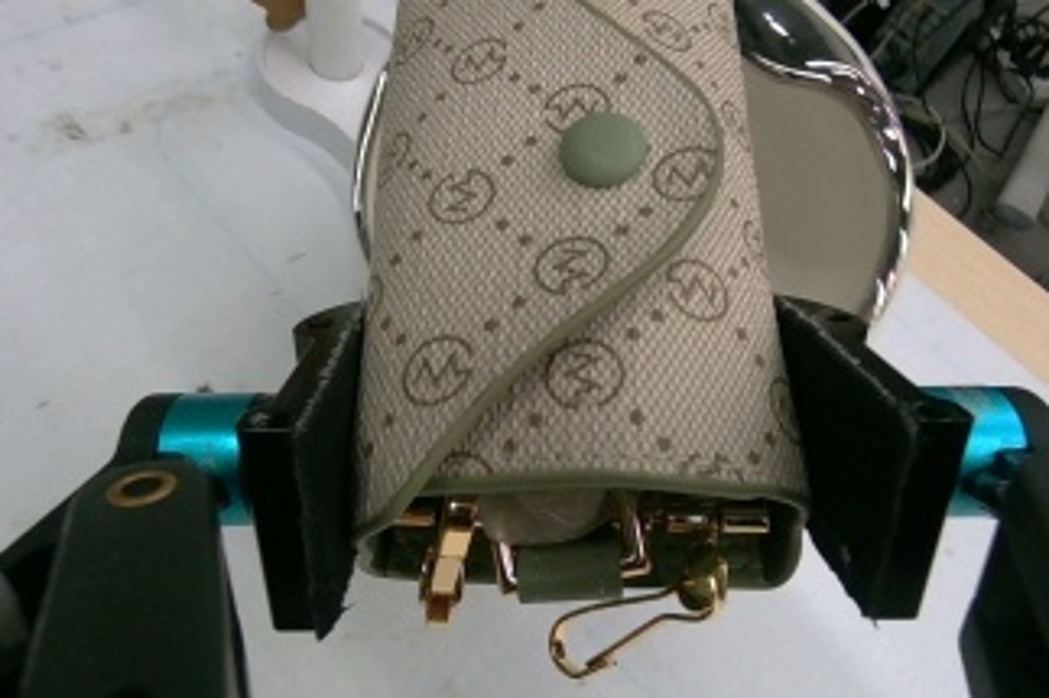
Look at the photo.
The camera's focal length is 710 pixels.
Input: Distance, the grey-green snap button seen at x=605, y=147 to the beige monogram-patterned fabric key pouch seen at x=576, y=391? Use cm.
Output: 3.3 centimeters.
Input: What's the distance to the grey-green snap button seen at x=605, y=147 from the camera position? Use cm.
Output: 9.2 centimeters.
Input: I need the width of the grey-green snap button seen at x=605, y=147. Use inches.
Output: 0.4 inches.
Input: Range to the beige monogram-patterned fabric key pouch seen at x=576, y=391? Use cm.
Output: 8.5 centimeters.
